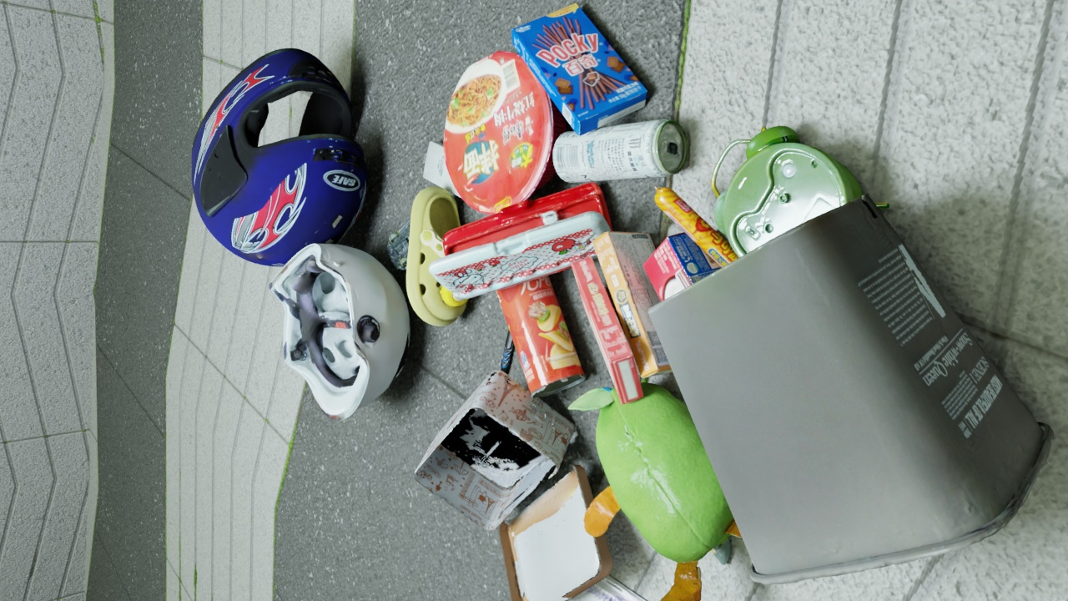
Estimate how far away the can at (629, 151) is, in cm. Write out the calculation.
Edges: (552, 157), (689, 145)
Physical size ≈ 14.7 cm
Size in the image = √((689 - 552)² + (157 - 145)²) = 138 px
Focal length ≈ 770 px
Distance from the camera = focal length × physical size / size in the image = 770 × 14.7 / 138 = 82.0 cm
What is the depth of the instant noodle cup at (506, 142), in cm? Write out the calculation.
Edges: (498, 50), (498, 211)
Physical size ≈ 19.6 cm
Size in the image = 211 - 50 = 161 px
Distance from the camera = focal length × physical size / size in the image = 770 × 19.6 / 161 = 93.7 cm
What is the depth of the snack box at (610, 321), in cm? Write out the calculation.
Edges: (581, 259), (635, 401)
Physical size ≈ 16.1 cm
Size in the image = √((635 - 581)² + (401 - 259)²) = 152 px
Distance from the camera = focal length × physical size / size in the image = 770 × 16.1 / 152 = 81.6 cm
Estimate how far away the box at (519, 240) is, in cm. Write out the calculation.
Edges: (430, 274), (608, 215)
Physical size ≈ 20.8 cm
Size in the image = √((608 - 430)² + (274 - 215)²) = 188 px
Distance from the camera = focal length × physical size / size in the image = 770 × 20.8 / 188 = 85.2 cm
